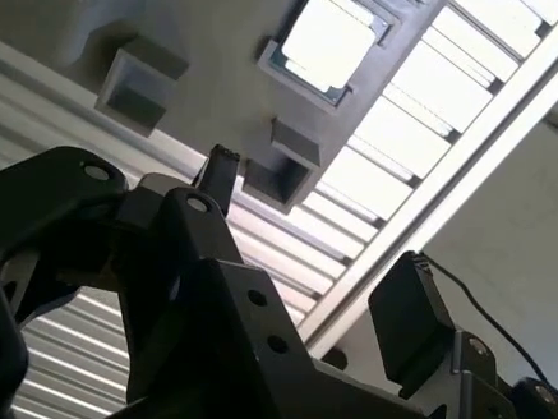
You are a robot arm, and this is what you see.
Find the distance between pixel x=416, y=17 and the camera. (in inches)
11.4 in

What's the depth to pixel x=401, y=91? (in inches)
12.6 in

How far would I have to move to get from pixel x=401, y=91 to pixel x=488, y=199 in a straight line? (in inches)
42.0 in

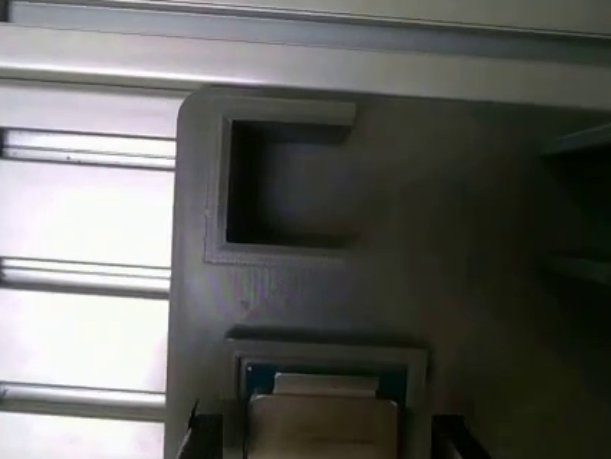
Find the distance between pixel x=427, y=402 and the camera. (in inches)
6.8 in

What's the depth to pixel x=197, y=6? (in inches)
6.8 in

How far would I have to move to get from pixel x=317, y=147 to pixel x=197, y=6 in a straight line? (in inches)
2.2 in

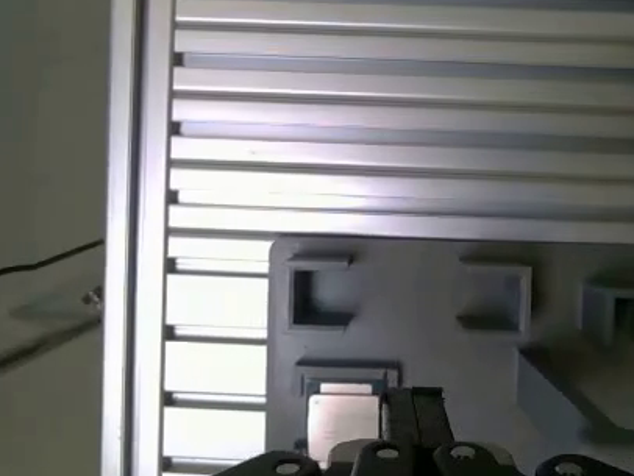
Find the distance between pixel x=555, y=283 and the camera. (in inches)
13.5 in

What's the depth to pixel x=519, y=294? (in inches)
12.2 in

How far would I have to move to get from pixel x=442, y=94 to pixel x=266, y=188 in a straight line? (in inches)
4.5 in

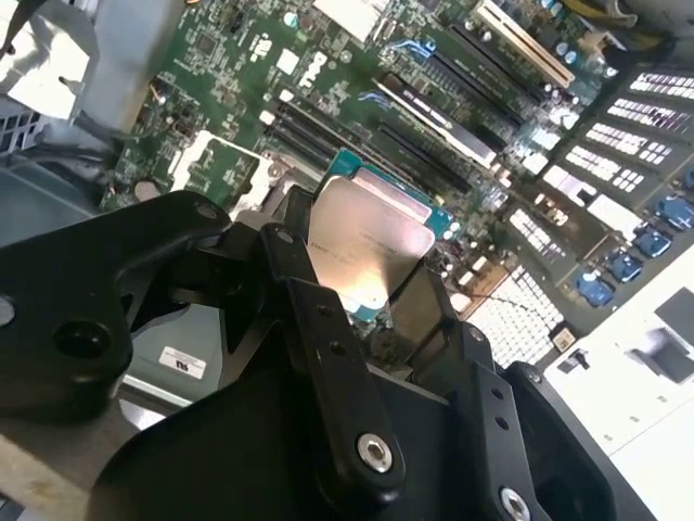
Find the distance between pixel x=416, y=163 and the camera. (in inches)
13.4 in

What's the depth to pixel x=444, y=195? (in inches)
14.0 in

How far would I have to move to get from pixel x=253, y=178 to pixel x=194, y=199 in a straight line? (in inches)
9.3 in

